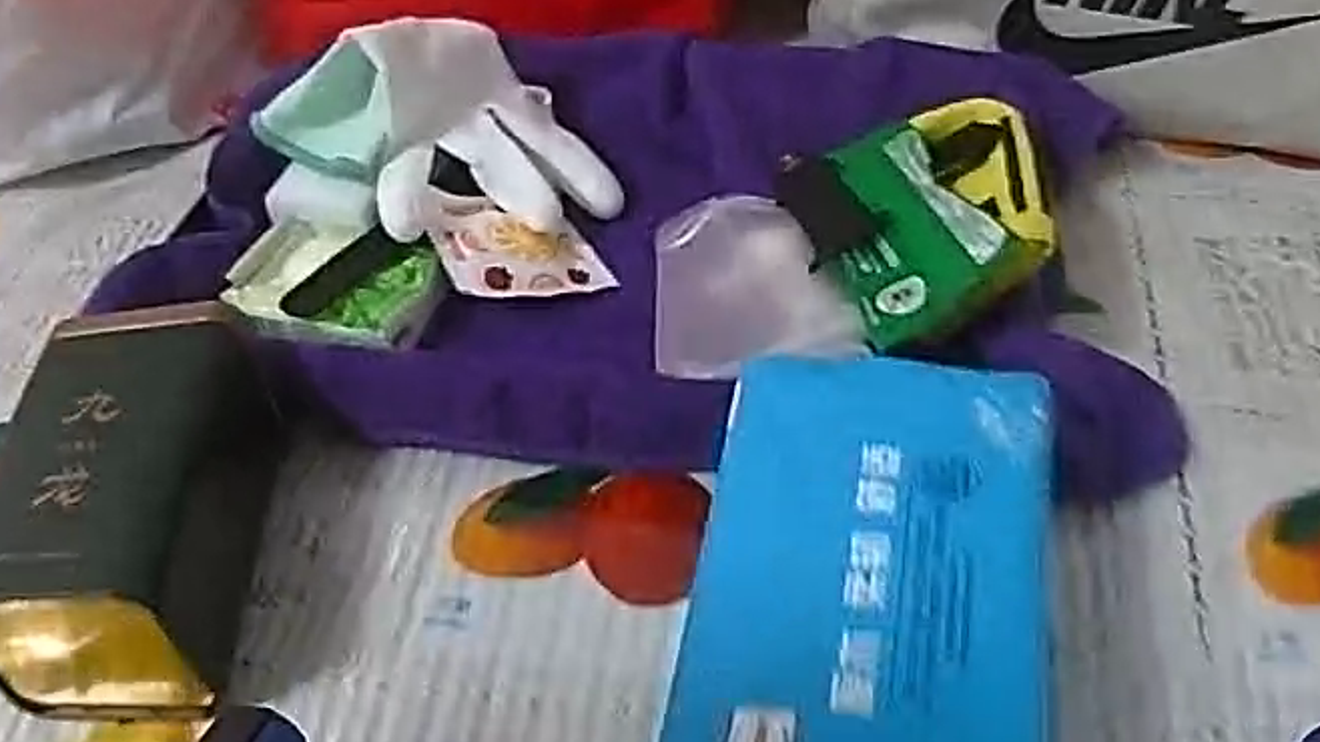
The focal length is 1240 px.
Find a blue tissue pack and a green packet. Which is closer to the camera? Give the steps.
Blue tissue pack: at (869, 640), depth ≈ 27.6 cm
Green packet: at (939, 227), depth ≈ 39.4 cm
Comparison: 27.6 < 39.4
Answer: blue tissue pack
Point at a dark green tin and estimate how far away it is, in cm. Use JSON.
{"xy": [103, 520], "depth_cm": 30.4}
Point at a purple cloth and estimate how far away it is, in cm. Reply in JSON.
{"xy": [574, 380], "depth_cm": 37.6}
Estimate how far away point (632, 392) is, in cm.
37.5
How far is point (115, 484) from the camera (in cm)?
31.4
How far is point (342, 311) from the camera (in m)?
0.417
